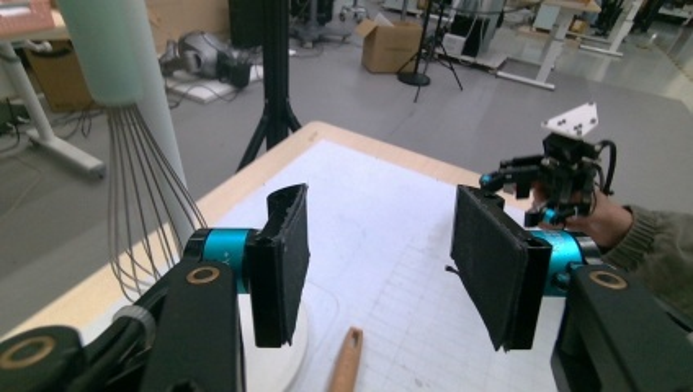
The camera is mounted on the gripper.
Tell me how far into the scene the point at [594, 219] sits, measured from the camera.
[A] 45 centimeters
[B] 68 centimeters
[A]
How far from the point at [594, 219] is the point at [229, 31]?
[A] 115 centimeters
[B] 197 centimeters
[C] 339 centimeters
[C]
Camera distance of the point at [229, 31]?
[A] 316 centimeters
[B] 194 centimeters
[A]
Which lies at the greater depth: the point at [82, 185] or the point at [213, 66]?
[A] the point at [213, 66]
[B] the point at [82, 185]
[A]
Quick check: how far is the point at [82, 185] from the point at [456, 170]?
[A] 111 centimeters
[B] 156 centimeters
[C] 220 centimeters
[B]
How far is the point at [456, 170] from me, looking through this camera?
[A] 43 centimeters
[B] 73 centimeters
[B]
